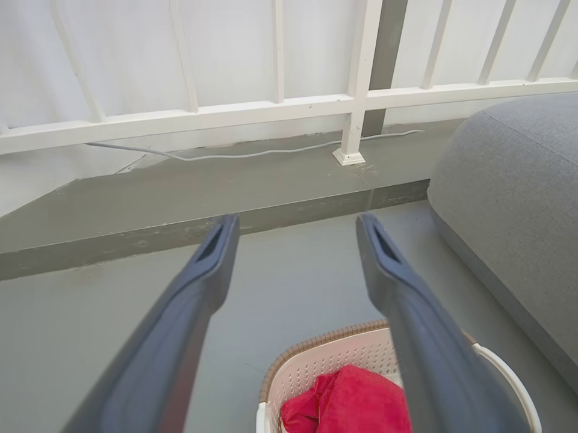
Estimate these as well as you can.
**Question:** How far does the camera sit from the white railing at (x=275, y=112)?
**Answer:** The camera is separated from the white railing at (x=275, y=112) by 656 mm.

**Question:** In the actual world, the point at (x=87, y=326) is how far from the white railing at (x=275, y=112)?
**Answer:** The Euclidean distance from the point at (x=87, y=326) to the white railing at (x=275, y=112) measures 567 mm.

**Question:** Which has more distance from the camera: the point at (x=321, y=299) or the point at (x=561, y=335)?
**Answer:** In this photo, of the point at (x=561, y=335) and the point at (x=321, y=299), the more distant one is the point at (x=321, y=299).

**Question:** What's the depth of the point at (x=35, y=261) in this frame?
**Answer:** Judging by eye, the point at (x=35, y=261) is 585 mm from the camera.

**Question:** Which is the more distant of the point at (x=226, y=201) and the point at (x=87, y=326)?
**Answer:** Of the point at (x=226, y=201) and the point at (x=87, y=326), the more remote from the camera is the point at (x=226, y=201).

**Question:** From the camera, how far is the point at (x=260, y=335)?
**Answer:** From where the picture was taken, the point at (x=260, y=335) is about 526 mm away.

